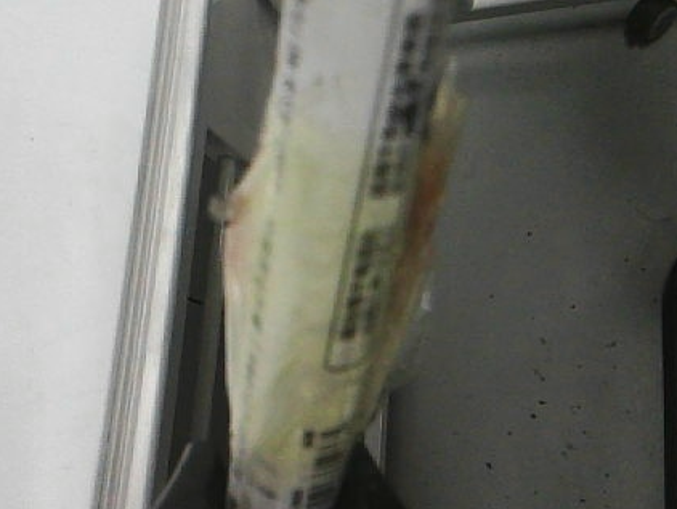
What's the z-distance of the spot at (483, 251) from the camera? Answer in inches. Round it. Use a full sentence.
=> The spot at (483, 251) is at a depth of 42 in.
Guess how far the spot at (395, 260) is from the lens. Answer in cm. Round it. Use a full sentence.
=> In this image, the depth of the spot at (395, 260) is roughly 7 cm.
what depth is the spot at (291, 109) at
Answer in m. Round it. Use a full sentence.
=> The camera is separated from the spot at (291, 109) by 0.06 m.
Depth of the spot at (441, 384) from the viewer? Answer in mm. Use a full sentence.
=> In this image, the depth of the spot at (441, 384) is roughly 1041 mm.
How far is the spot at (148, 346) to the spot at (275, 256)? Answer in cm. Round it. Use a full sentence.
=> The distance of the spot at (148, 346) from the spot at (275, 256) is about 20 cm.
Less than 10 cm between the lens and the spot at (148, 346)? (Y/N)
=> N
